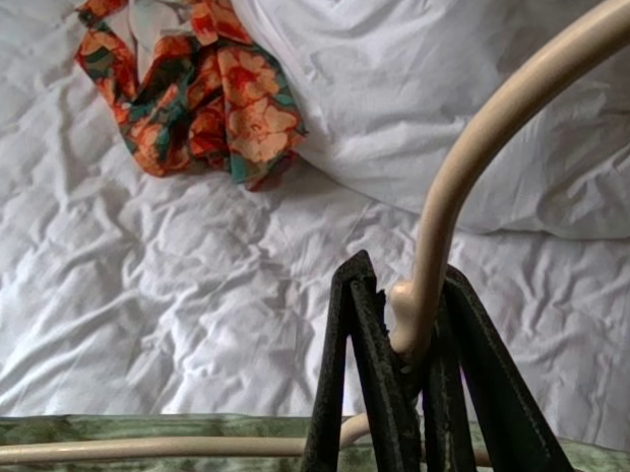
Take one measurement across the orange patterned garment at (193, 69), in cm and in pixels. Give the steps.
Real size ≈ 22.5 cm
Endpoints: (119, 127), (244, 31)
Size in pixels = √((244 - 119)² + (127 - 31)²) = 158 px
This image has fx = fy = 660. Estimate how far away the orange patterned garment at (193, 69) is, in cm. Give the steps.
Distance from the camera = focal length × real size / size in pixels = 660 × 22.5 / 158 = 94.0 cm
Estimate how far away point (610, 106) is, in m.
0.895
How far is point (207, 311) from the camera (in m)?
0.825
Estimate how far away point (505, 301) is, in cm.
91.3
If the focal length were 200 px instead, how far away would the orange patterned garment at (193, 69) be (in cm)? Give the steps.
Distance from the camera = focal length × real size / size in pixels = 200 × 22.5 / 158 = 28.5 cm
